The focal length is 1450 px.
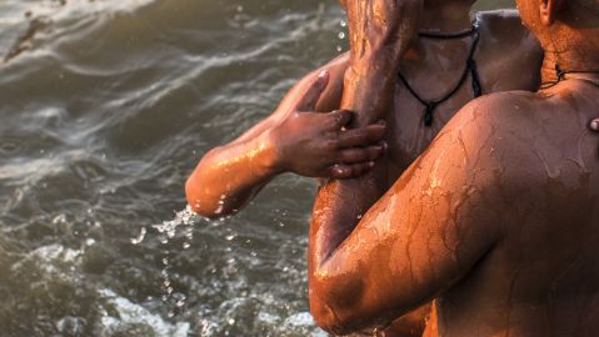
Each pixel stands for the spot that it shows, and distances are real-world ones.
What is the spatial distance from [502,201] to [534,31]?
365 millimetres

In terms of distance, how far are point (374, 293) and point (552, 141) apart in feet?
1.65

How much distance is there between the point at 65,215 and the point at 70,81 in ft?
3.82

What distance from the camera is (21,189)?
223 inches

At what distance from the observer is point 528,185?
2.71 metres

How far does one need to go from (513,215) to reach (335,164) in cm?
47

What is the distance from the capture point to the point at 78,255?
520 cm

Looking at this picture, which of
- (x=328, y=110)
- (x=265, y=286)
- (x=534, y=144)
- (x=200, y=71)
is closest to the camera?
(x=534, y=144)

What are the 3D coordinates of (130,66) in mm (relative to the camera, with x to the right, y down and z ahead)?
(-748, -454, 6538)

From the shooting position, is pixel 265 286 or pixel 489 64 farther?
pixel 265 286

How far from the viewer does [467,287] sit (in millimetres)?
2953

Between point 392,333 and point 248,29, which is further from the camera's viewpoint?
point 248,29

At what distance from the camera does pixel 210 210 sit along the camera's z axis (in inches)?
132

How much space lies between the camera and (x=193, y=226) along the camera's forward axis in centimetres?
537

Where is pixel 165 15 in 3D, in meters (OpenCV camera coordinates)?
(-0.62, -0.71, 6.84)

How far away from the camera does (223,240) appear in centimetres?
532

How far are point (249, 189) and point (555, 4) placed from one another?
2.82 feet

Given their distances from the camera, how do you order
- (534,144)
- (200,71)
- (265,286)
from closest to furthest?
(534,144), (265,286), (200,71)

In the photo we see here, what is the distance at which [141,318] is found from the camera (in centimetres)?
488

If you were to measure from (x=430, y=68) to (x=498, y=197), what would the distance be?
599 mm

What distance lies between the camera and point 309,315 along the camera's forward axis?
15.6ft

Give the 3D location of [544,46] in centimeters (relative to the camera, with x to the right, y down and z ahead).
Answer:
(49, -24, 286)

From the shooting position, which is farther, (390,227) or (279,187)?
(279,187)
